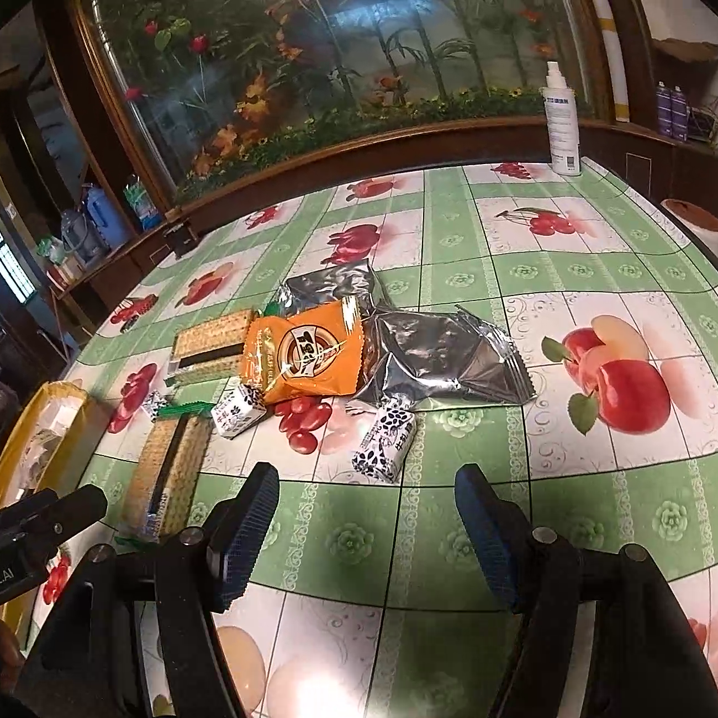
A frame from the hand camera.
**I'm about to grab the orange pouch. How wide is it in m? Just the number.**
0.051

**Which one is closer to the lens, the orange pouch or the silver foil bag located at (425, 360), in this image?**
silver foil bag

**Kindly provide the distance between the orange pouch located at (307, 352) and the silver foil bag located at (425, 360). (Unit: m) Just the number.**
0.074

